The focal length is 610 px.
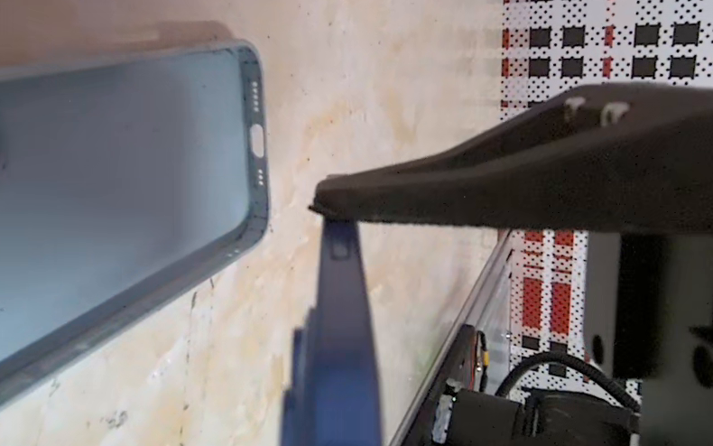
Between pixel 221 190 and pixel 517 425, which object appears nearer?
pixel 221 190

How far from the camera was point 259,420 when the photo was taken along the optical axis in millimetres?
269

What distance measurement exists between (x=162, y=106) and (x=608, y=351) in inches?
5.74

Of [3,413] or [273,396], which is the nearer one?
[3,413]

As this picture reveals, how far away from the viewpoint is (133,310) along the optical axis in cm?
18.6

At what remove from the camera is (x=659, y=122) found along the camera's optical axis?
0.364 ft

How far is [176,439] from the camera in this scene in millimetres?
218

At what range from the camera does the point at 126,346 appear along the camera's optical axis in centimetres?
19.0

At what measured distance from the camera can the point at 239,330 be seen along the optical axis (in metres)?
0.25

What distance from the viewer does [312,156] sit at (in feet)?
0.95

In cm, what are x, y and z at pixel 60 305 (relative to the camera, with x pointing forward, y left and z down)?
(16.3, 8.3, 2.1)

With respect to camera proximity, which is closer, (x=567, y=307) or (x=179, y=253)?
(x=179, y=253)

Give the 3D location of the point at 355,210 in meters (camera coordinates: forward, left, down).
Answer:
(0.127, 0.001, -0.003)

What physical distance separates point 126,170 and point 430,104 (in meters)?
0.29

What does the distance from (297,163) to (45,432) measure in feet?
0.49

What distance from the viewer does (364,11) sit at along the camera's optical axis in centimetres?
32.1

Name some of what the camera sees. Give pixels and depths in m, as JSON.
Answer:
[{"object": "phone case", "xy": [60, 221], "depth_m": 0.160}]

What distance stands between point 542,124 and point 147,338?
0.446ft
